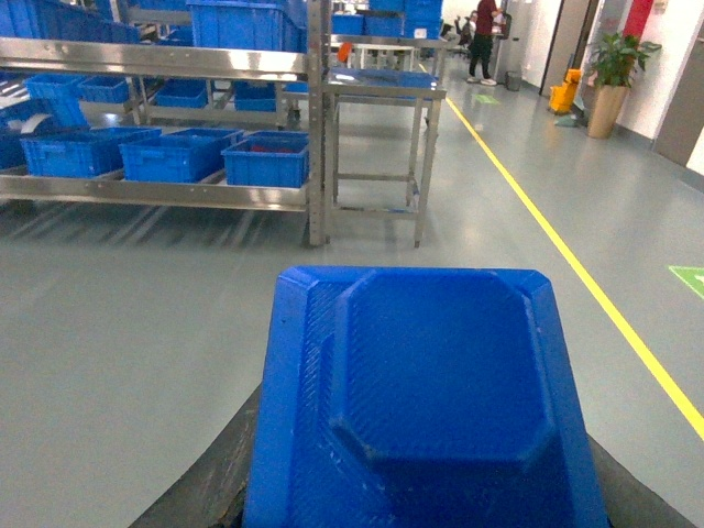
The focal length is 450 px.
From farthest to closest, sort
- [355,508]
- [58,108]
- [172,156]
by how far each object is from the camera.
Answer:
[58,108] > [172,156] > [355,508]

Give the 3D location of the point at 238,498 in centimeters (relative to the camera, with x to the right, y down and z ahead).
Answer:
(-1.7, 3.0, 6.0)

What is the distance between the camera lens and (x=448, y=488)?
61 mm

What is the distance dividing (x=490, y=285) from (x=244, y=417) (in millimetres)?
43

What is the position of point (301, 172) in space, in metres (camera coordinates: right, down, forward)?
(-0.270, -0.465, 2.001)

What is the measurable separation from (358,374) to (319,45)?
1959 millimetres

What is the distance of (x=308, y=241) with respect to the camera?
237.0 centimetres

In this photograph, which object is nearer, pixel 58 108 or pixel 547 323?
pixel 547 323

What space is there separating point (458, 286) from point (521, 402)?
0.062 feet

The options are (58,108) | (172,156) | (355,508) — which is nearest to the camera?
(355,508)

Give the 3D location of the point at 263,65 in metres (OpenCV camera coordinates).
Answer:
(-0.376, -0.804, 1.693)

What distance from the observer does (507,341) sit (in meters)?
0.07

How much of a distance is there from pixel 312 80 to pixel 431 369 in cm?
197.3

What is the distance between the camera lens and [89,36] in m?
1.96

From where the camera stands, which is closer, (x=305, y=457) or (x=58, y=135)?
(x=305, y=457)

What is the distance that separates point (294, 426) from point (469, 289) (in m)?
0.03

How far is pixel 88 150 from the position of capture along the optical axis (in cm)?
197.4

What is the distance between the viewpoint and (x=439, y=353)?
0.07m

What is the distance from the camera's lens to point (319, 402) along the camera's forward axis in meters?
0.06

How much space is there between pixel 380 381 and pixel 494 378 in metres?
0.02

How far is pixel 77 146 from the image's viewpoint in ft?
6.47

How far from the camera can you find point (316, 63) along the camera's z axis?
1.81m

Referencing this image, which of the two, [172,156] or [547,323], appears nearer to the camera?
[547,323]
